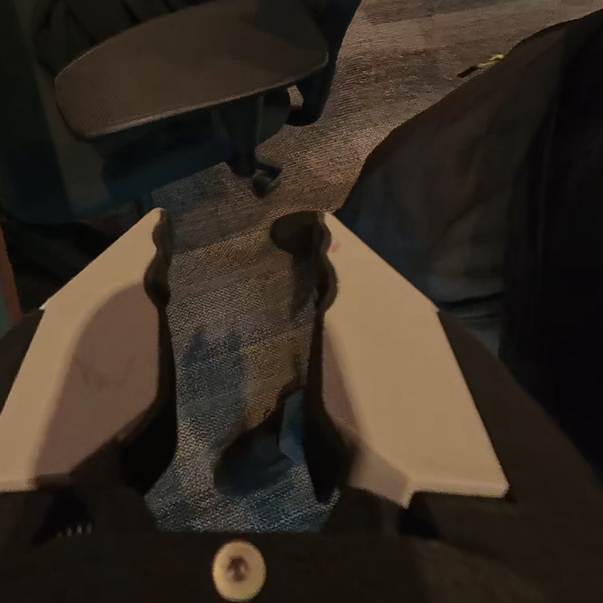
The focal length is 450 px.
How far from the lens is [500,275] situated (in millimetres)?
295

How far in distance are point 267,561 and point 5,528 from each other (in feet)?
0.110

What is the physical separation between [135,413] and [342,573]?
3.7 cm

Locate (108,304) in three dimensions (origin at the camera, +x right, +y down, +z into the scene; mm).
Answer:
(-41, 0, 90)

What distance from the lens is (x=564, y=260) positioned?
9.98 inches

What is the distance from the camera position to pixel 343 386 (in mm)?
80

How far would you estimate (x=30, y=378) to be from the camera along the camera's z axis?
73 mm

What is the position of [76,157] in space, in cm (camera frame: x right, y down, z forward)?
(-29.7, -18.9, 53.6)

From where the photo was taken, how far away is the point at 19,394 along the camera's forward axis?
0.071 metres

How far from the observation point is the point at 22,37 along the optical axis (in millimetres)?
539

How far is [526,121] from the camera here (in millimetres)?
286

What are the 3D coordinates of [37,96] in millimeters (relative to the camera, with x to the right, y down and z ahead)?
(-356, -276, 534)

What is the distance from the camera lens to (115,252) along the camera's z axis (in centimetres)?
10.4

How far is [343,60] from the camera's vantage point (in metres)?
1.233
